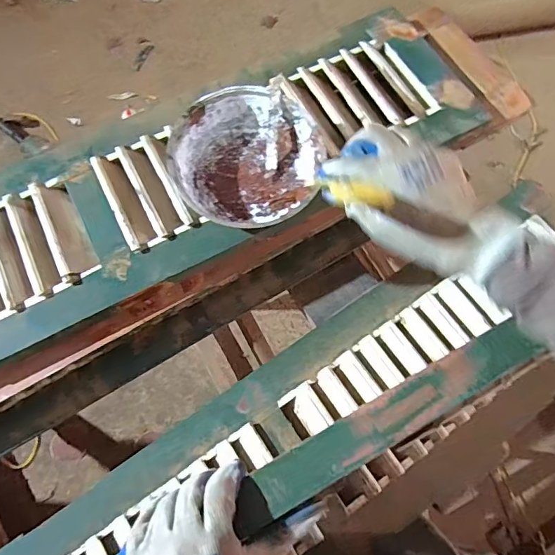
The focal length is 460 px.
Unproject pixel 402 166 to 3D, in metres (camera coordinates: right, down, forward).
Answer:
(0.097, -0.086, 0.359)

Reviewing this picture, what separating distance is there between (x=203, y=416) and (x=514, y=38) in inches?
81.33

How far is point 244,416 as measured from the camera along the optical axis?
0.668 metres

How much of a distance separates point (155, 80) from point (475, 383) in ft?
5.516

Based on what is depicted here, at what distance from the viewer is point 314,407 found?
0.671m

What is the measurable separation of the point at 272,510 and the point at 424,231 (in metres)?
0.244

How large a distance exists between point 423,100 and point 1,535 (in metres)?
1.362

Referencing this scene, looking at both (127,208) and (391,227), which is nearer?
(391,227)

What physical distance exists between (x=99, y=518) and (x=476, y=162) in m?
1.593

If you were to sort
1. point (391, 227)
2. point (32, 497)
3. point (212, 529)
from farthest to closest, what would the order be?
point (32, 497), point (391, 227), point (212, 529)

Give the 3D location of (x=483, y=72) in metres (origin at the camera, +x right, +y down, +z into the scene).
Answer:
(0.359, -0.357, 0.806)

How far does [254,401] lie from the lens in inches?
26.56

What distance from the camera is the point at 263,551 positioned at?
13.95 inches

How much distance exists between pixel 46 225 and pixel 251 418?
0.405 meters

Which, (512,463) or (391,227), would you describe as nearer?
(391,227)

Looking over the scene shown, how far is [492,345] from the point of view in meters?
0.416

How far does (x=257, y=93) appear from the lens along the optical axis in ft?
2.110

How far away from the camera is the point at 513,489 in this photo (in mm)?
1294

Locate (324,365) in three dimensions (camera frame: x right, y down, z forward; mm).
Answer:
(70, 132, 702)

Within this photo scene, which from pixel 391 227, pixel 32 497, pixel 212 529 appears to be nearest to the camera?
pixel 212 529

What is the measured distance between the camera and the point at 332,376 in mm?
692

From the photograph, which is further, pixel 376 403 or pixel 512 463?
pixel 512 463

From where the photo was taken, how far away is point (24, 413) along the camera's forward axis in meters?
0.658
